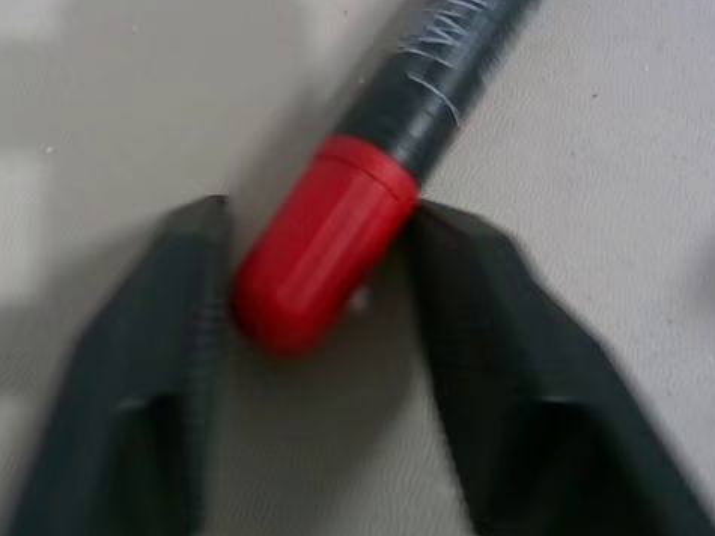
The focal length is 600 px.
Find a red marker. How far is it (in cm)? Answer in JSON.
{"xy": [352, 201], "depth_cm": 8.8}
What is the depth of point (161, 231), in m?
0.090
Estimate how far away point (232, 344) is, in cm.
9.3
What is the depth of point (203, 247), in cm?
8.6
